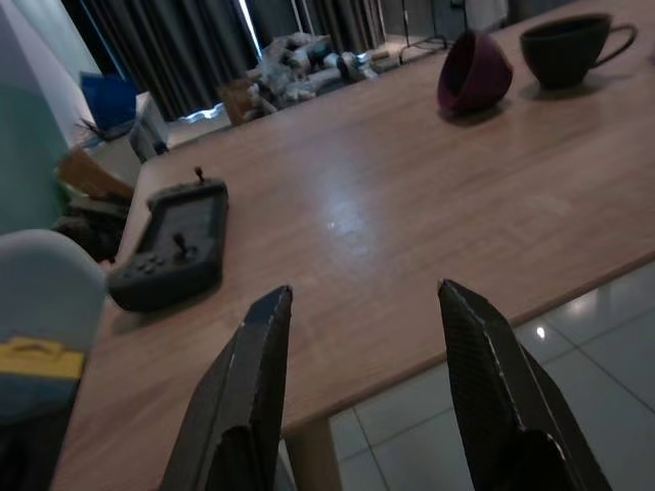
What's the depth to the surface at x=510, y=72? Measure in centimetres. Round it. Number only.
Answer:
43
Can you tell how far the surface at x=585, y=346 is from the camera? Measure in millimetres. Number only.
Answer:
1016
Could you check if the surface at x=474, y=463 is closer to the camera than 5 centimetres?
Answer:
No.
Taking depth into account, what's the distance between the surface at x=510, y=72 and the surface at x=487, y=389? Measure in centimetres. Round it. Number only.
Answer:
45
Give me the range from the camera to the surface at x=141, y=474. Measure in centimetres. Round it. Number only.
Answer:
19
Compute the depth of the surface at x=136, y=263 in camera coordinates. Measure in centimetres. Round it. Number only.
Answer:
31
